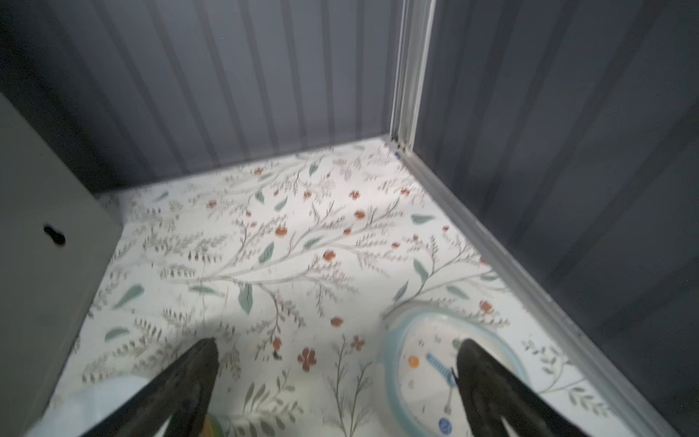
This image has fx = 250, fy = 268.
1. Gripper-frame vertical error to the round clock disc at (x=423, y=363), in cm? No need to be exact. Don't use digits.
Down: nine centimetres.
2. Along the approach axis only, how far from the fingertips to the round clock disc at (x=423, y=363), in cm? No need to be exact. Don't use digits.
Five centimetres.
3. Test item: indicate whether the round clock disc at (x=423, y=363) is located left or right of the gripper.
Right.
